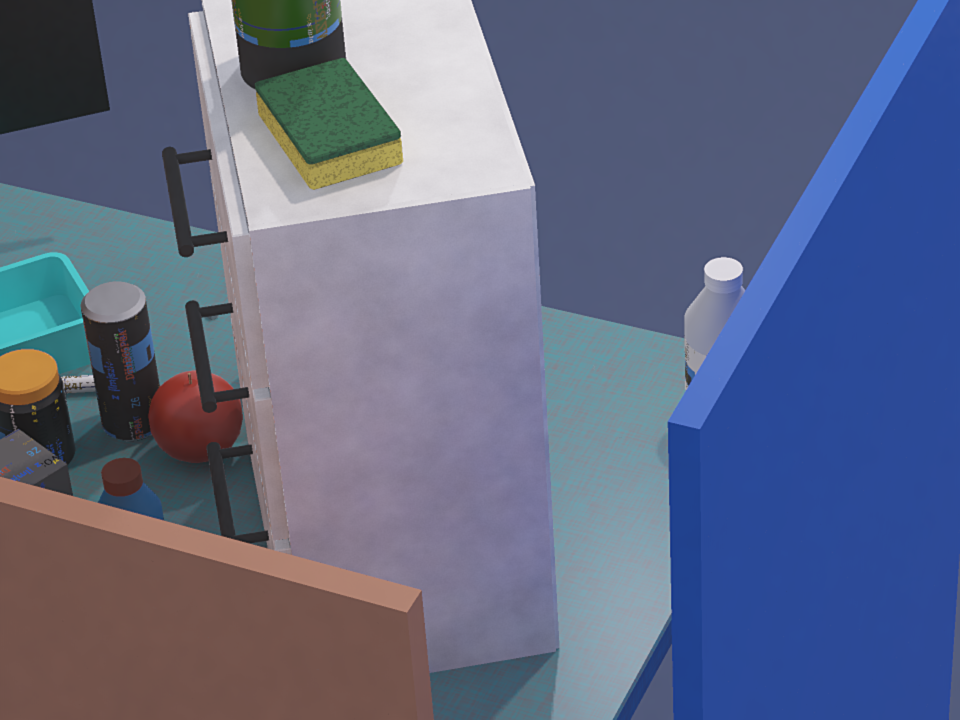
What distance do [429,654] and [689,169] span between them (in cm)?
201.2

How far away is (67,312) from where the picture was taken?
2.55 m

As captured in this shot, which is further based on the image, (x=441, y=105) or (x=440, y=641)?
(x=440, y=641)

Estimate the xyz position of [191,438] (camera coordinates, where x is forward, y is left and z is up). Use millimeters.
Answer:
(2338, 234, -64)

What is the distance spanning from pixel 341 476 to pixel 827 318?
1.233 feet

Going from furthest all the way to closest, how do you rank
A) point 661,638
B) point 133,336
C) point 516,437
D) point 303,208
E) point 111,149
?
point 111,149
point 133,336
point 661,638
point 516,437
point 303,208

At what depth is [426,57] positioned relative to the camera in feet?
6.72

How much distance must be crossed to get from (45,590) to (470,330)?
36.7cm

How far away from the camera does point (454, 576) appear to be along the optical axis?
2.12m

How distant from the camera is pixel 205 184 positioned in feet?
13.53

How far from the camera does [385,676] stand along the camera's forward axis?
169.6cm

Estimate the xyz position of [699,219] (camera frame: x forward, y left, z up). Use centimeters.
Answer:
(399.2, -30.4, 19.5)

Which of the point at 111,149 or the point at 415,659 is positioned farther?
the point at 111,149

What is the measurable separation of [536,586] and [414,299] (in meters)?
0.29

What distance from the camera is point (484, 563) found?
211.8 cm

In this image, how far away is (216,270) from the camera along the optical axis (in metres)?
2.59

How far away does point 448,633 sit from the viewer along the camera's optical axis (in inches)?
84.85

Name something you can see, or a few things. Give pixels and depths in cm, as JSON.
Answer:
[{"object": "sponge", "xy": [329, 123], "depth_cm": 194.2}]
